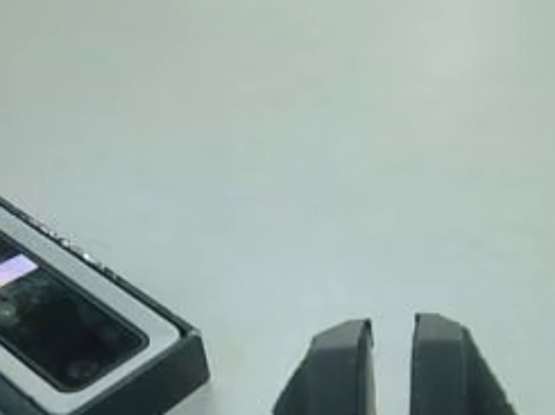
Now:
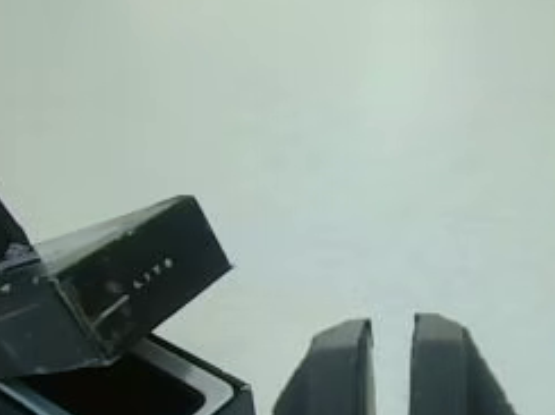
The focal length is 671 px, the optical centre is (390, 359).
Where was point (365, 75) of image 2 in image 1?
[388, 21]
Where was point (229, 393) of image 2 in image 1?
[175, 336]
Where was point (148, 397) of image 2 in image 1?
[88, 339]
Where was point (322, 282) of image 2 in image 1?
[306, 232]
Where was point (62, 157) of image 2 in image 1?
[58, 83]
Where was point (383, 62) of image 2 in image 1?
[410, 9]
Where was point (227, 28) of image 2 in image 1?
out of view
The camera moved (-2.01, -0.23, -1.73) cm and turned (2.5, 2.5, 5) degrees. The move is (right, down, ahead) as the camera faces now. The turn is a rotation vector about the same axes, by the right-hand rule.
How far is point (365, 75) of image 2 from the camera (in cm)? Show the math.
Same point in image 1: (388, 21)
Lens distortion: small
Corrected for the turn = (388, 21) rotated by (-2.5, -2.5, -5) degrees = (331, 59)
Shift in x = 331 - 365 = -34 px
Pixels from centre = 331 - 390 = -59 px
Depth = (focal length * move right - pixels from centre * move ahead) / shift = (671 * (-2.01) - (-59) * (-1.73)) / (-34) = (-1348.71 - 102.07) / (-34) = -1450.78 / (-34) = 42.7 cm
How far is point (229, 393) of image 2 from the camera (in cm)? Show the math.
Same point in image 1: (175, 336)
Lens distortion: small
Corrected for the turn = (175, 336) rotated by (-2.5, -2.5, -5) degrees = (142, 386)
Shift in x = 142 - 229 = -87 px
Pixels from centre = 142 - 390 = -248 px
Depth = (focal length * move right - pixels from centre * move ahead) / shift = (671 * (-2.01) - (-248) * (-1.73)) / (-87) = (-1348.71 - 429.04) / (-87) = -1777.75 / (-87) = 20.4 cm
